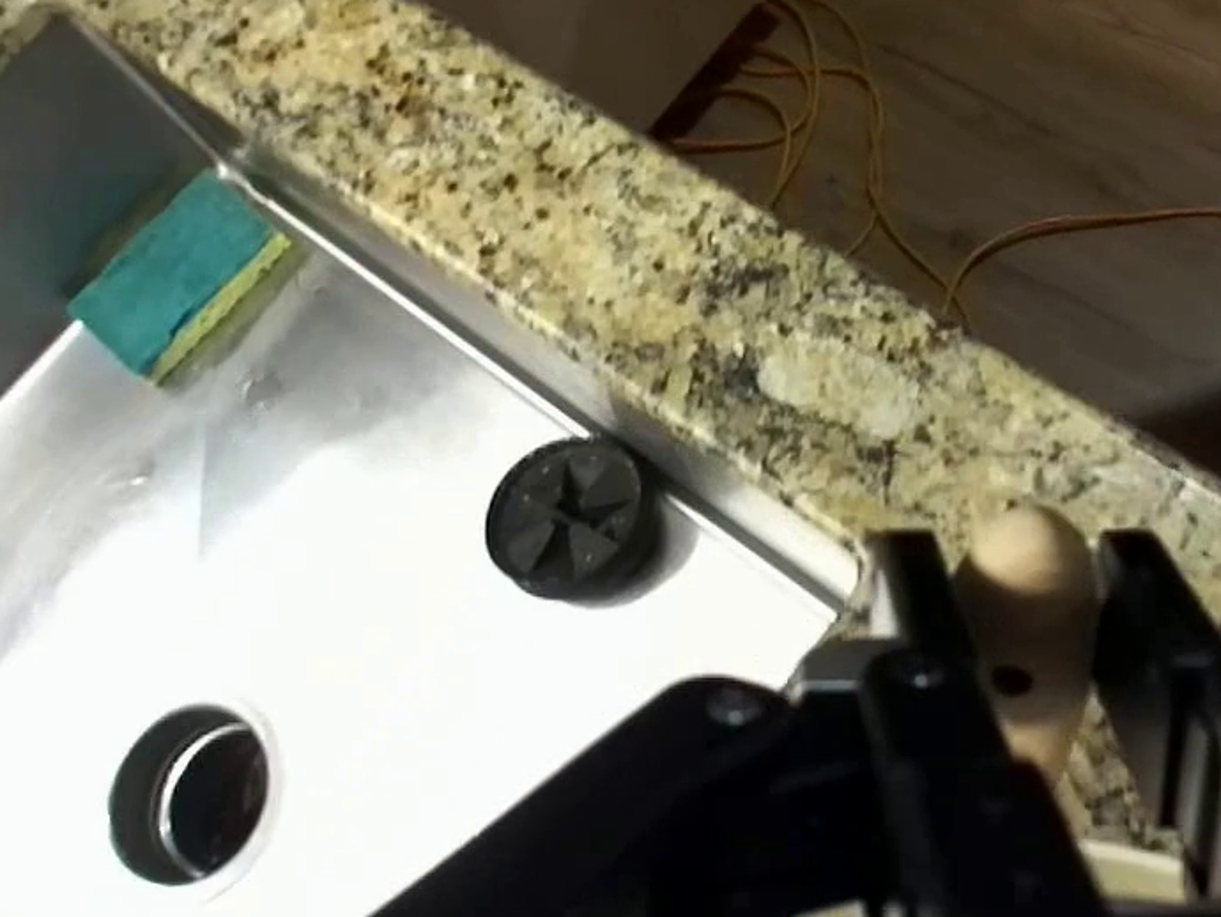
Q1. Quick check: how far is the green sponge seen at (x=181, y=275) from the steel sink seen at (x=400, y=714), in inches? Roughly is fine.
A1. That's roughly 11 inches.

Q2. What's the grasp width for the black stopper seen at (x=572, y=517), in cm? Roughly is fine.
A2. Roughly 9 centimetres.

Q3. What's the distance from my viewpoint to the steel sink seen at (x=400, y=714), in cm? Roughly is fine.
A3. Approximately 65 centimetres.

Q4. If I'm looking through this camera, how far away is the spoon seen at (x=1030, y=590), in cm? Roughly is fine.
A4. I'd estimate 16 centimetres.

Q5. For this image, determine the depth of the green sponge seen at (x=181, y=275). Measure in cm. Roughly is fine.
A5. 73 centimetres, roughly.

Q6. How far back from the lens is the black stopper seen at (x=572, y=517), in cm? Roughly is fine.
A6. Maybe 63 centimetres.

